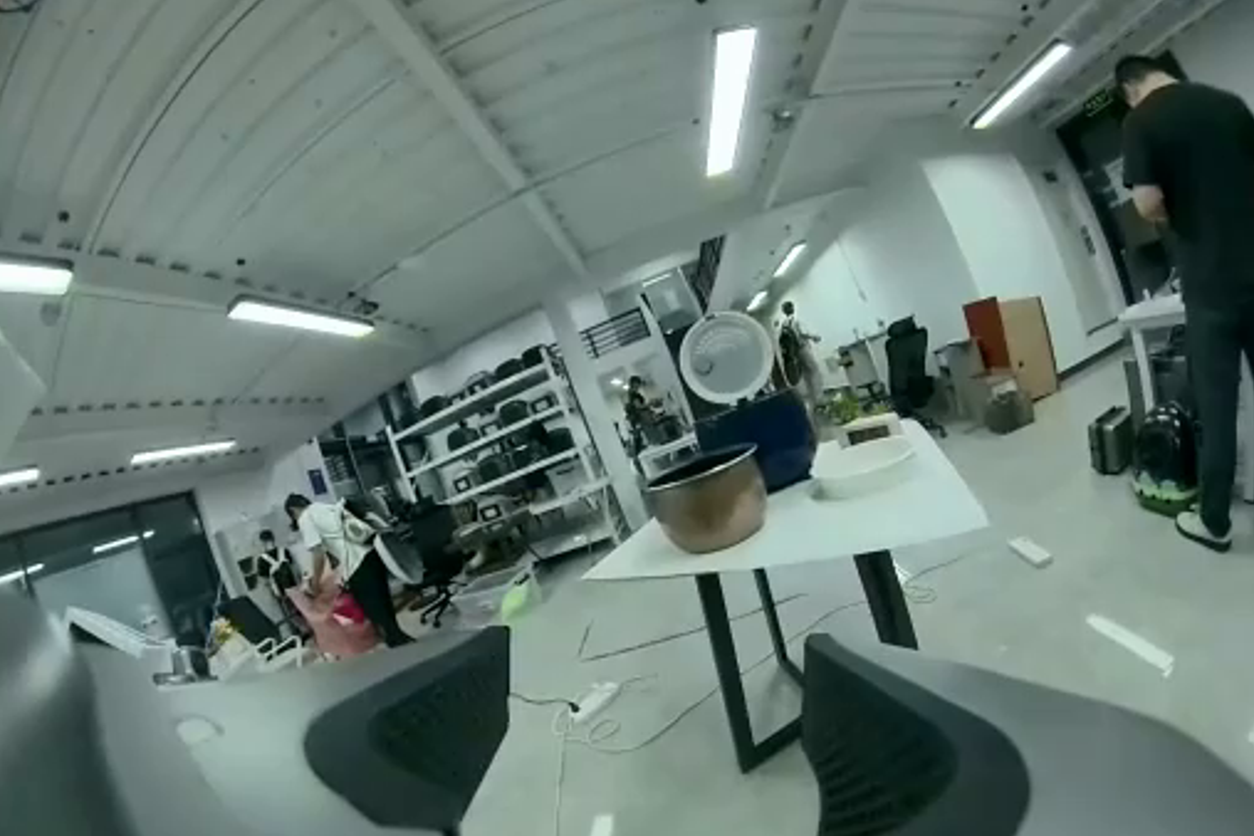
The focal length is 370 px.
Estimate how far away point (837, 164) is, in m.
3.11
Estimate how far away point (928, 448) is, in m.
0.67
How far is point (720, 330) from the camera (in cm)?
105.2
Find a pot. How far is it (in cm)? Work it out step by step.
Location: (706, 495)
Opposite edges: (662, 526), (762, 476)
Apparent size = √((762 - 662)² + (526 - 476)²) = 112 px
True size ≈ 19.5 cm
Distance = focal length · true size / apparent size = 370 · 19.5 / 112 = 64.4 cm
